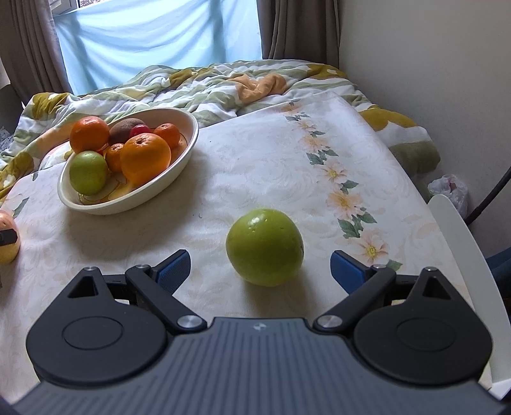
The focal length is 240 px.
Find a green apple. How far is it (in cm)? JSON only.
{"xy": [263, 244], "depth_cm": 14.0}
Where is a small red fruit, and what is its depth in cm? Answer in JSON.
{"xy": [141, 128], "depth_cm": 24.7}
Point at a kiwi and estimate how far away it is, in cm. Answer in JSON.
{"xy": [119, 133], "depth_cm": 25.5}
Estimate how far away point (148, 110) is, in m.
0.308
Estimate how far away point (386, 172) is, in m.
0.226
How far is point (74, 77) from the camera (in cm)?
104.5
